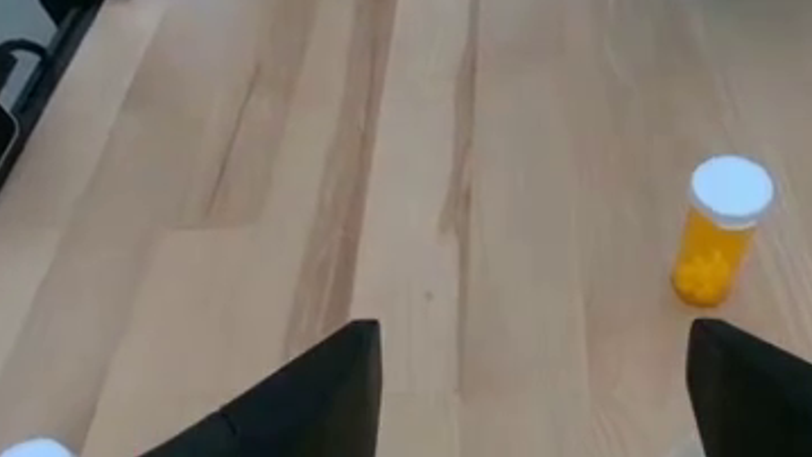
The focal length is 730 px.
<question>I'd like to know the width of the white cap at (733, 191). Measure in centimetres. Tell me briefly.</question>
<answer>It's about 2.6 centimetres across.</answer>
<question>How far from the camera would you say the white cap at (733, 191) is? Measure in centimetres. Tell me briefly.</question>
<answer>That's 24.0 centimetres.</answer>
